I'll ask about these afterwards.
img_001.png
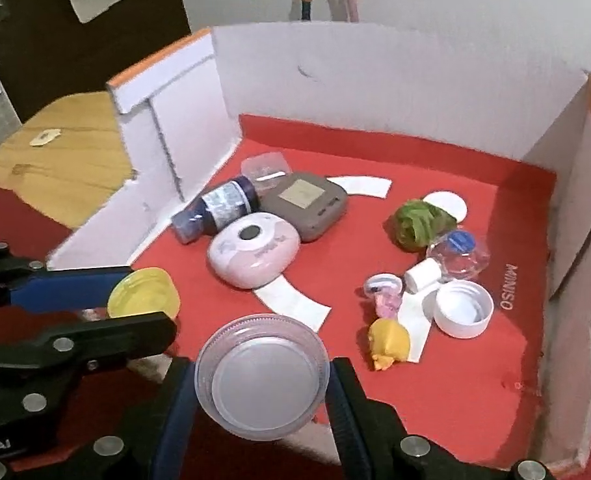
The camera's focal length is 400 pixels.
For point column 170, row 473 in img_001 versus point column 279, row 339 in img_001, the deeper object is point column 279, row 339 in img_001.
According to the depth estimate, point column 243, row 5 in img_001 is 51 inches from the camera.
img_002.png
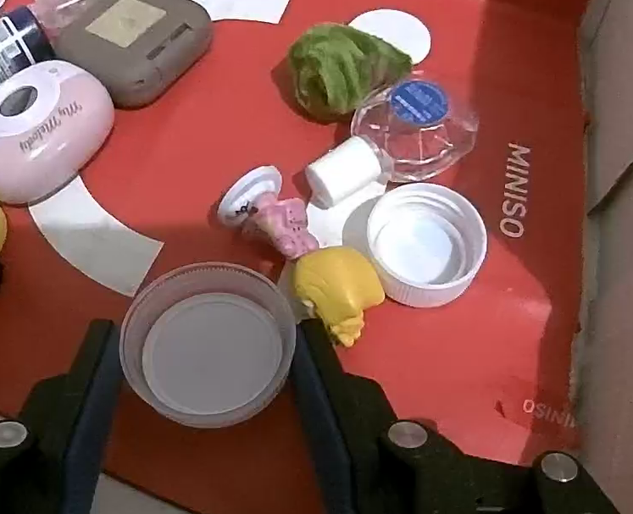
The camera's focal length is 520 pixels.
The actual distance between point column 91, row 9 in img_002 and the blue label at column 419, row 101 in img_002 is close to 5 inches.
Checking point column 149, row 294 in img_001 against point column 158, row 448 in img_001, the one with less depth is point column 158, row 448 in img_001.
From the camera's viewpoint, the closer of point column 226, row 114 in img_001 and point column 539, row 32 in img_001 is point column 226, row 114 in img_001.
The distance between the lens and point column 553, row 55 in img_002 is 7 inches.
